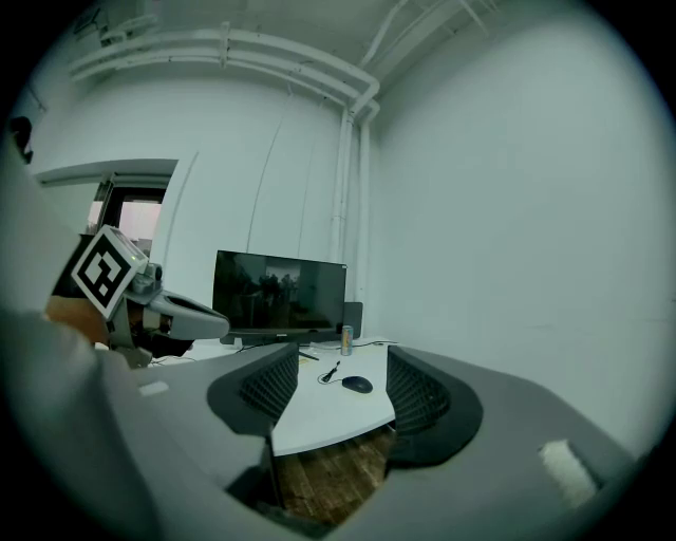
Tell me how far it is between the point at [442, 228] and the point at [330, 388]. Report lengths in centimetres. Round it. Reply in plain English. The point at [442, 228] and the point at [330, 388] sit about 91 cm from each other.
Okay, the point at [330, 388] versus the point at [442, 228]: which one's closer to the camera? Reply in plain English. Of the point at [330, 388] and the point at [442, 228], the camera is closer to the point at [330, 388].
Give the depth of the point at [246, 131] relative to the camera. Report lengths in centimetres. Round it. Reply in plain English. The range from the camera to the point at [246, 131] is 81 cm.
